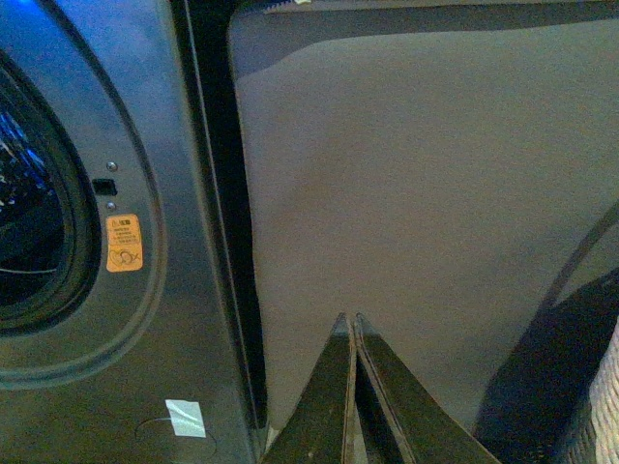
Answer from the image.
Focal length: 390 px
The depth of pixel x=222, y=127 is 327 millimetres.
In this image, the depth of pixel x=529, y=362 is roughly 441 millimetres.
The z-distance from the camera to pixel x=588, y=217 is 336 millimetres.
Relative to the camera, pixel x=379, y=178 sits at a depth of 323 millimetres.
